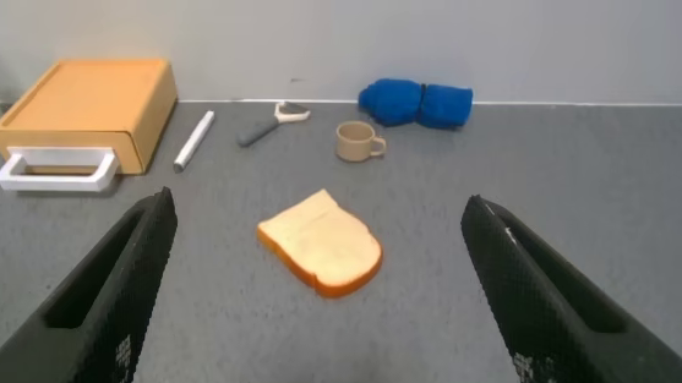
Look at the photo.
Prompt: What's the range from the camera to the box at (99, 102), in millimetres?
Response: about 578 millimetres

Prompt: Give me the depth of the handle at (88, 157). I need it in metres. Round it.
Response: about 0.54 metres

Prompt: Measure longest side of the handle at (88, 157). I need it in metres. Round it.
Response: about 0.15 metres

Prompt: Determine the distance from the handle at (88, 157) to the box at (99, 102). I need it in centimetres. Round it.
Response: about 9 centimetres

